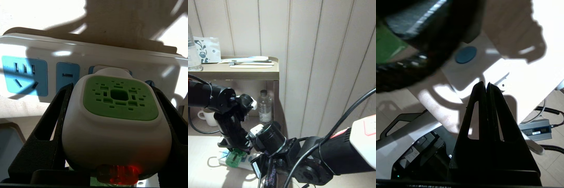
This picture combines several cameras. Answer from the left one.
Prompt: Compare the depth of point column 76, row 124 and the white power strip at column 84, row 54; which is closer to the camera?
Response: Point column 76, row 124.

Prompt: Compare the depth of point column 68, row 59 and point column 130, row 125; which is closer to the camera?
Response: Point column 130, row 125.

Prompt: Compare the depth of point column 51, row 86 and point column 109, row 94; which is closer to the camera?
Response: Point column 109, row 94.

